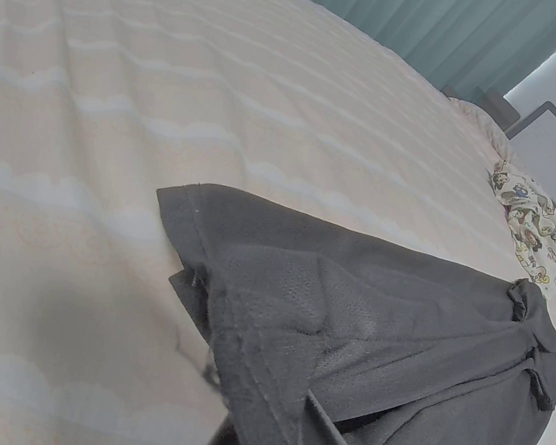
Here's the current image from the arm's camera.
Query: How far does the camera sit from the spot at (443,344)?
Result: Approximately 6.7 inches
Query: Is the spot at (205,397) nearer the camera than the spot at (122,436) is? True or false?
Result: False
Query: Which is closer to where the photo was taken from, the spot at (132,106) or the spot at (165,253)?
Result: The spot at (165,253)
